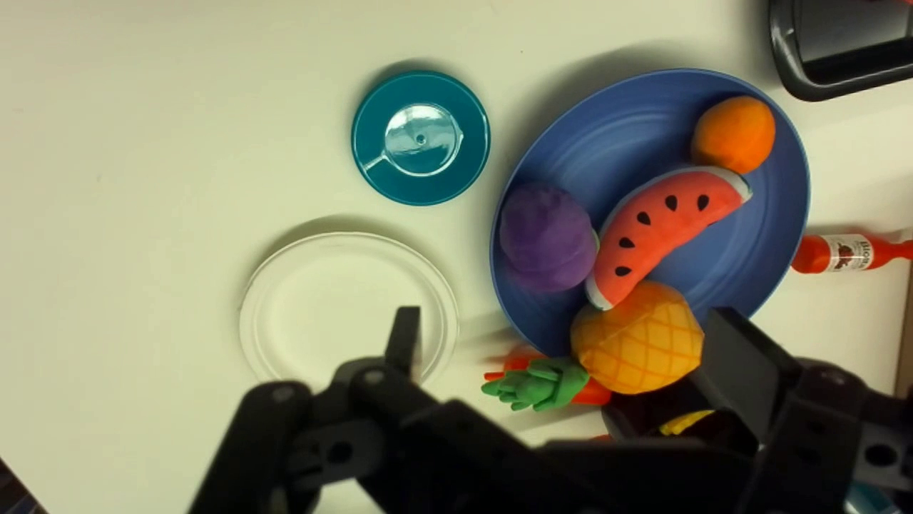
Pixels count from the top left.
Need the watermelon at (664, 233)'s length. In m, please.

0.124 m.

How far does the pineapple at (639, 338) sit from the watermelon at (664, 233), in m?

0.083 m.

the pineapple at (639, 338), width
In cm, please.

9.5 cm.

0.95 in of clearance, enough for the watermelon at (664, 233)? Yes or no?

No.

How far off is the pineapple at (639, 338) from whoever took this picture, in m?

0.401 m.

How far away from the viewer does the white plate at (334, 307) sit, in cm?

43.7 cm.

